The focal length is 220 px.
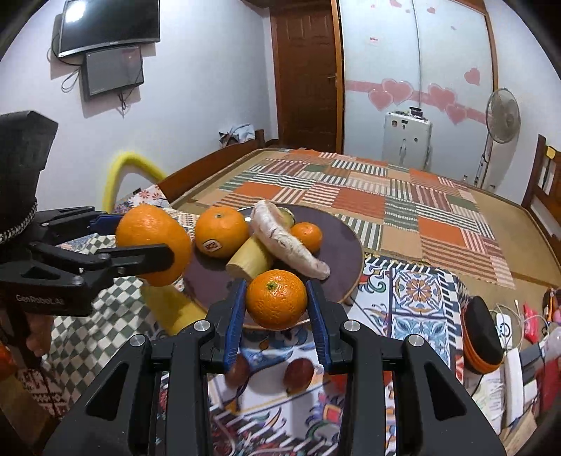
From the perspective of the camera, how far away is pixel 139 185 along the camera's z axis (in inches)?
47.98

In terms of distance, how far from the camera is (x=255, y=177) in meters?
0.951

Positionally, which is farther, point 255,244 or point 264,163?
point 264,163

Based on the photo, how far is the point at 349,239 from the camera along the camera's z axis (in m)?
0.235

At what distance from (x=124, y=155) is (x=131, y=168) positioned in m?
0.110

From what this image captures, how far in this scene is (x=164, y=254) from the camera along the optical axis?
0.127 meters

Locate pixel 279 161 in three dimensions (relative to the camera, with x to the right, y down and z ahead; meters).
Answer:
(0.028, -0.380, 1.114)

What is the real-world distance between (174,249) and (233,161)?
42.30 inches

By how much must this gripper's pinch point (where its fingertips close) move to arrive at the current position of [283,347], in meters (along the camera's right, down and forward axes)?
(0.007, 0.058, 0.032)

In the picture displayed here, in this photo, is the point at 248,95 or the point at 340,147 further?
the point at 248,95

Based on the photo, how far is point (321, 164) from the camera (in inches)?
41.11

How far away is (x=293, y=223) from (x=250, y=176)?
0.752 m

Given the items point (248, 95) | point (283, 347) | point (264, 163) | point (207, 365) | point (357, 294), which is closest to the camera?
point (207, 365)

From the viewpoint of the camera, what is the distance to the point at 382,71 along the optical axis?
1301mm

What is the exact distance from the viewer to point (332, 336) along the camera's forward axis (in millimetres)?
73

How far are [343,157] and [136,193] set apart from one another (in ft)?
4.304

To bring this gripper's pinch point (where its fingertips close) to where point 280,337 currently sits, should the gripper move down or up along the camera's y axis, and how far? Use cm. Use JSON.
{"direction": "down", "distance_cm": 5.2}

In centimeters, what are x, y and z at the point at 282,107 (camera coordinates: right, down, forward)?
(10.4, -162.0, 246.2)

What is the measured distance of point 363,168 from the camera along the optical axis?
0.985m

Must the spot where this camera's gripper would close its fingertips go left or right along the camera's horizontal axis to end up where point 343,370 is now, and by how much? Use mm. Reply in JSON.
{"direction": "right", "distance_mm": 24}

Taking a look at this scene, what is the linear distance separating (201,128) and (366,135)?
1.467 m

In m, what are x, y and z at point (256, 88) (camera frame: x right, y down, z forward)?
(-0.207, -1.701, 2.144)

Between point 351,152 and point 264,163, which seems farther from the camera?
point 351,152

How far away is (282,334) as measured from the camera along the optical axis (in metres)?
0.172

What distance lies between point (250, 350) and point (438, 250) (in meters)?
0.591

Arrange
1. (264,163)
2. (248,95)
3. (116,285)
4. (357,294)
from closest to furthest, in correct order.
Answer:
(357,294) < (116,285) < (264,163) < (248,95)

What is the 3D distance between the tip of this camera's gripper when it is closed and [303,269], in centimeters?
6.7
